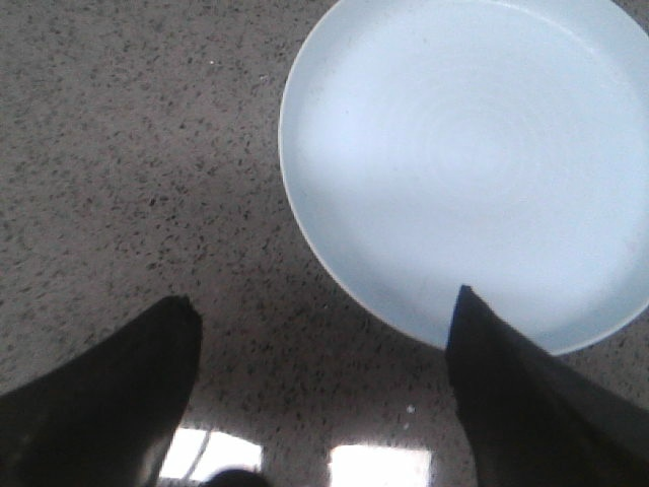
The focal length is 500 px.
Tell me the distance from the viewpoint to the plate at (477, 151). Roughly 24.0 centimeters.
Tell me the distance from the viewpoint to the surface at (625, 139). Roughly 24.5 centimeters.
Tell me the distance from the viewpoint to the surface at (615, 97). Roughly 24.8 centimeters.
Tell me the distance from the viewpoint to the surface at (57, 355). Roughly 20.8 centimeters.
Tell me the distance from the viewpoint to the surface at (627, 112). Roughly 24.7 centimeters.
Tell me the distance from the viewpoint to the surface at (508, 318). Roughly 21.9 centimeters.
